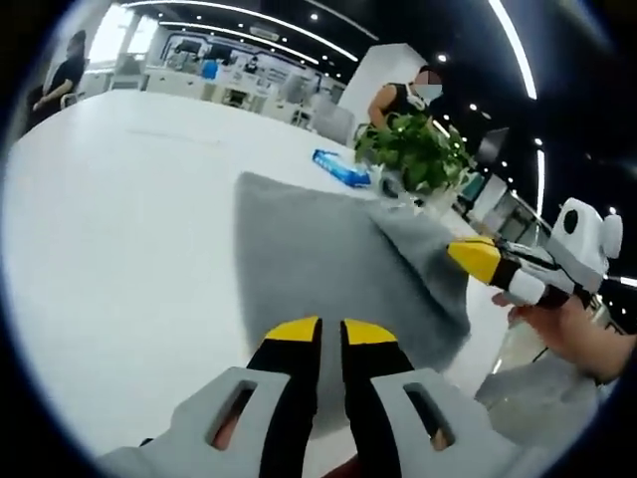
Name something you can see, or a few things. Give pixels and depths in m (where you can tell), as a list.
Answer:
- grey towel (318, 259): 0.252 m
- white table (119, 219)
- potted plant (413, 149): 0.538 m
- blue wipes pack (341, 167): 0.545 m

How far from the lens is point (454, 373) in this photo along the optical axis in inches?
7.33

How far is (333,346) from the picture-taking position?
0.164m

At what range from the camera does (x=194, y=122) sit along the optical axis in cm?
44.3

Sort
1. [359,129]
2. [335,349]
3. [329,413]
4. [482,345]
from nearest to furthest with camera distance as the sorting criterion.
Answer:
[329,413] → [335,349] → [482,345] → [359,129]

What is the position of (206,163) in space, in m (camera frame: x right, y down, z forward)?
(-0.207, -0.116, 0.306)

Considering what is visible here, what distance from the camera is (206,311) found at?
0.135 metres

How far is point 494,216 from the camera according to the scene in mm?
4625

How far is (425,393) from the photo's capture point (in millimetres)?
47

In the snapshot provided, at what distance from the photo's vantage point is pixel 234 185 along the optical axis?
29.3cm

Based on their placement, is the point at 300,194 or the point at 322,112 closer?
the point at 300,194

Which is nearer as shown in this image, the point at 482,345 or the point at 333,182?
the point at 482,345

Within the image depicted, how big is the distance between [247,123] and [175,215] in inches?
22.93

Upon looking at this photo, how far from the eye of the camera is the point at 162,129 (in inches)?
13.05

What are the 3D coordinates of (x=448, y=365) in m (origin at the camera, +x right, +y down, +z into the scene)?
(0.153, 0.169, 0.195)

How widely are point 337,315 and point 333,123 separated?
2385mm

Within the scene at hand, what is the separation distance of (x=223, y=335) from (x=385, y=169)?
59.0 centimetres

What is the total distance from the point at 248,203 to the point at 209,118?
1.606ft
